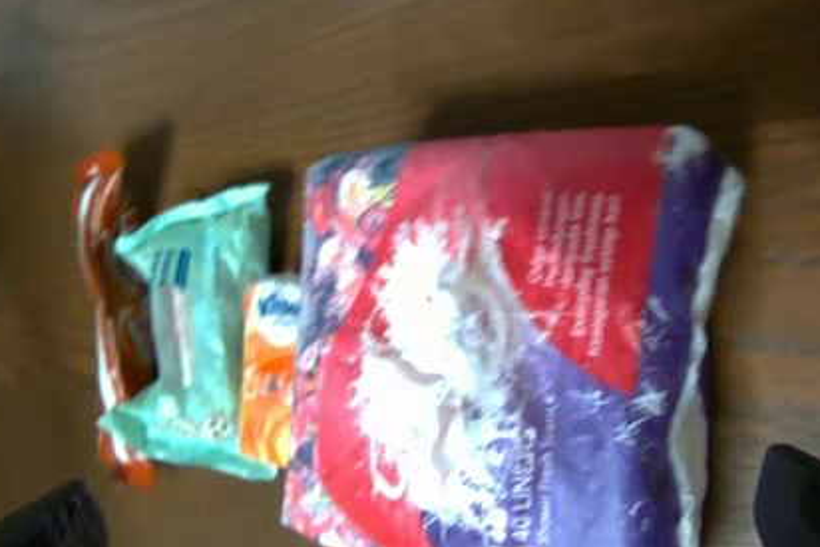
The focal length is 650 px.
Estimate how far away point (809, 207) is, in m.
0.17
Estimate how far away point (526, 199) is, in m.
0.16
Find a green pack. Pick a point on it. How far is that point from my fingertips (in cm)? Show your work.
Where the fingertips would meet: pixel (410, 520), depth: about 9.5 cm
Green pack: pixel (200, 247), depth: about 27.2 cm
Forward = object depth - fingertip depth = 27.2 - 9.5 = 17.7 cm
Right of the fingertips: about -8.9 cm
Down from the fingertips: about -5.0 cm
Total distance = sqrt(forward^2 + right^2 + down^2) = sqrt(17.7^2 + (-8.9)^2 + (-5.0)^2) = 20.4 cm
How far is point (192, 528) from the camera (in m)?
0.32
